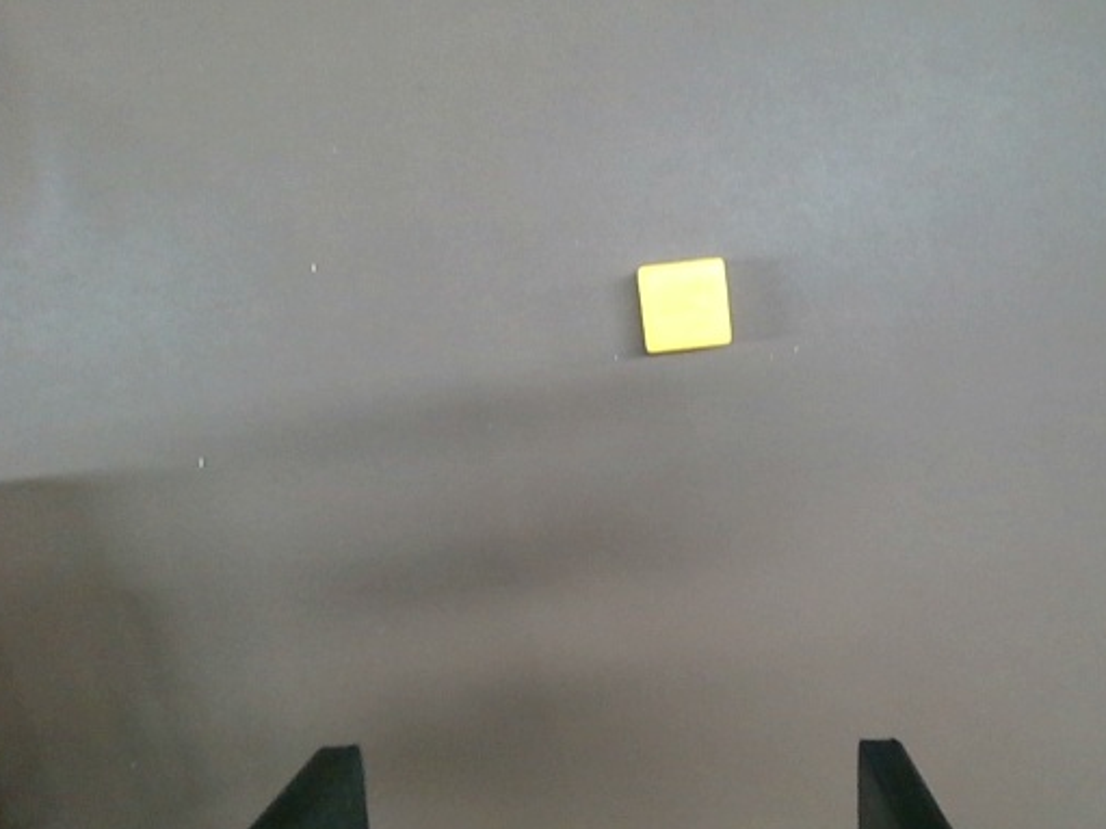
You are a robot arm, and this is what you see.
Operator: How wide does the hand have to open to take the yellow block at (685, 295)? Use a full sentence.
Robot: To grasp the yellow block at (685, 295), the gripper must open about 5.0 cm.
